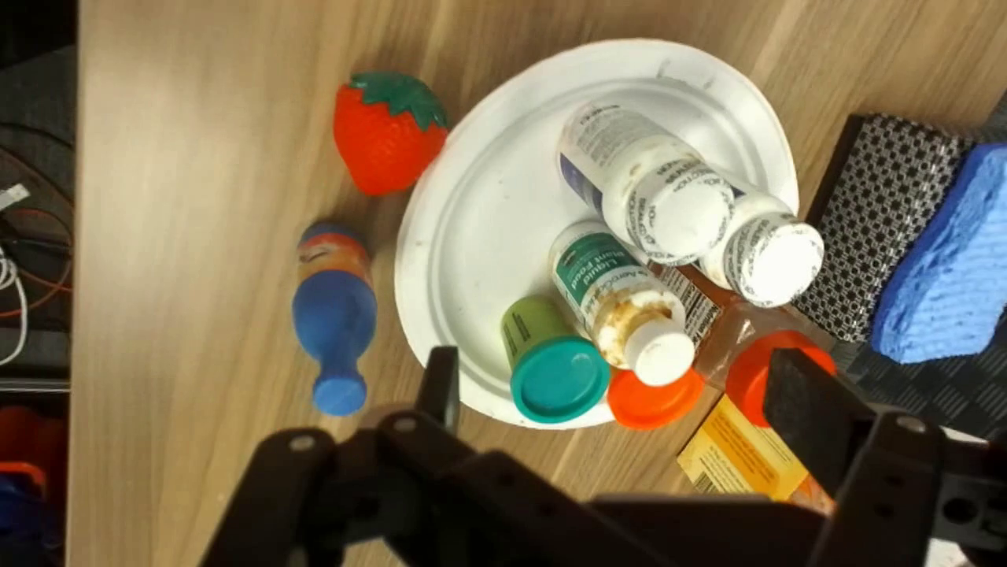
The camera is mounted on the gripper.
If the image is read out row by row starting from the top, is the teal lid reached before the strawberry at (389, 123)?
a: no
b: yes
a
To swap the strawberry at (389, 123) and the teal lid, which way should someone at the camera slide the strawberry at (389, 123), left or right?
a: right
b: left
a
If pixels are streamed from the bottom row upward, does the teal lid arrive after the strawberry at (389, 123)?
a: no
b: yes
a
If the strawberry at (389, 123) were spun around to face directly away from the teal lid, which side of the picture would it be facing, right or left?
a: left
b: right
a
